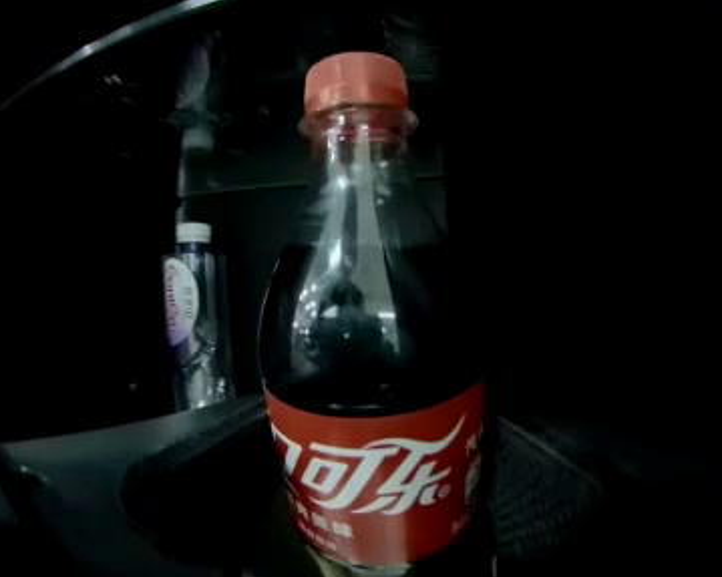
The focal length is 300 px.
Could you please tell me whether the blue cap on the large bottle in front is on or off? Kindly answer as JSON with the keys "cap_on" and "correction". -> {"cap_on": true, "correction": "The cap on the large bottle in front is red, not blue."}
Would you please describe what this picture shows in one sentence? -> A bottle of dark cola with a red cap and a red label with white Chinese lettering stands in the foreground of a dark scene, with a clear, white-capped bottle in the background on the left.
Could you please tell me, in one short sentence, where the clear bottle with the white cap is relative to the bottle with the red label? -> The clear bottle with the white cap is behind and to the left of the bottle with the red label.
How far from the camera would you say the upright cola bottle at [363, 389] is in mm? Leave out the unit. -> 61
